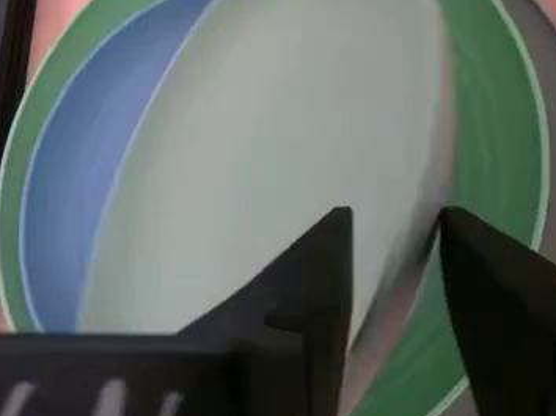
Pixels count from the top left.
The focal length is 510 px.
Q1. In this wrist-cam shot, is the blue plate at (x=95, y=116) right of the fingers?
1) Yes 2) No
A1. 2

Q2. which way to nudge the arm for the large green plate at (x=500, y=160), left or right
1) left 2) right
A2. 2

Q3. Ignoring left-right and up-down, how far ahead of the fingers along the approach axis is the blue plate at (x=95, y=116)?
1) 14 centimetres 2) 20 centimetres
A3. 1

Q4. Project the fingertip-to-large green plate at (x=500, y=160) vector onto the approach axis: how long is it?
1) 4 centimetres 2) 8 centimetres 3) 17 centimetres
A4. 2

